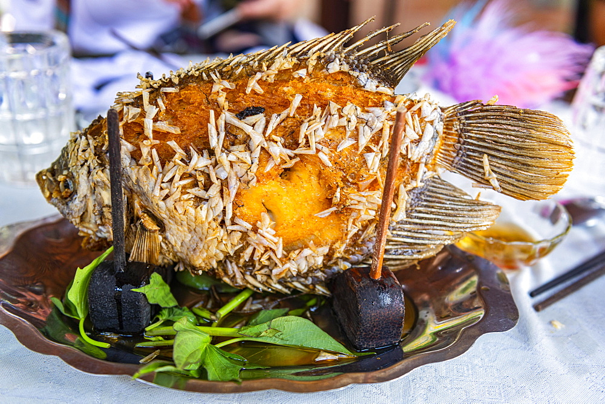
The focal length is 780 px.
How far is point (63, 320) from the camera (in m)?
0.452
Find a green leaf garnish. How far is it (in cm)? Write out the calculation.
Pixel: (294, 335)
Endpoints: (242, 328), (356, 354)
Span in the image = sqrt((356 - 242)^2 + (354 - 328)^2) = 117 px
Actual span: about 6.7 cm
Depth = focal length * actual span / span in the image = 780 * 6.7 / 117 = 44.7 cm
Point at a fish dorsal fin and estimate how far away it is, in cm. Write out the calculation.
Pixel: (321, 49)
Endpoints: (140, 76), (447, 32)
Span in the image = sqrt((447 - 140)^2 + (76 - 32)^2) = 310 px
Actual span: about 18.1 cm
Depth = focal length * actual span / span in the image = 780 * 18.1 / 310 = 45.5 cm
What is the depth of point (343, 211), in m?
0.459
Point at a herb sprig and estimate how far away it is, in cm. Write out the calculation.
Pixel: (203, 329)
Endpoints: (55, 305), (365, 354)
Span in the image = sqrt((365 - 55)^2 + (354 - 305)^2) = 314 px
Actual span: about 18.0 cm
Depth = focal length * actual span / span in the image = 780 * 18.0 / 314 = 44.7 cm
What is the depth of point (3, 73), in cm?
62.6
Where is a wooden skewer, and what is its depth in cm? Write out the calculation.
Pixel: (388, 195)
Endpoints: (374, 278), (401, 109)
Span in the image = sqrt((401 - 374)^2 + (278 - 109)^2) = 171 px
Actual span: about 9.6 cm
Depth = focal length * actual span / span in the image = 780 * 9.6 / 171 = 43.8 cm
